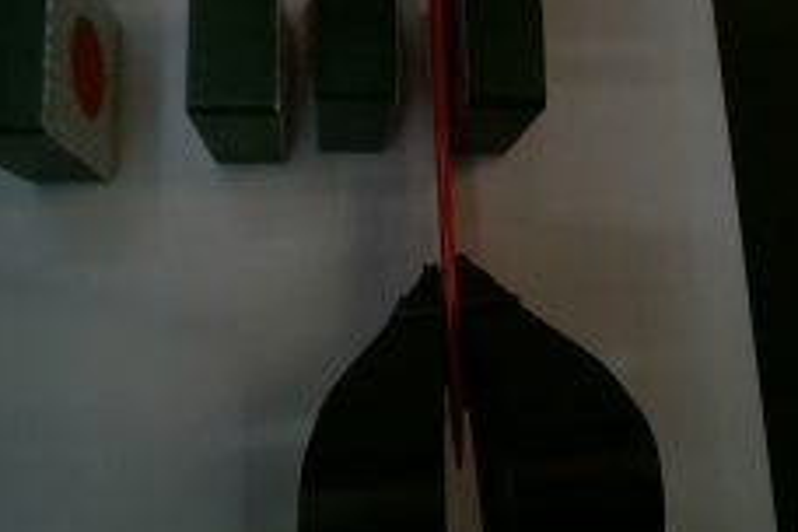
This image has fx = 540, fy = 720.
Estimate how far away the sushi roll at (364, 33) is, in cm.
11.5
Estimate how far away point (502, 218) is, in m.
0.15
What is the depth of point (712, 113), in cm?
16.7
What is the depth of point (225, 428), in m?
0.14
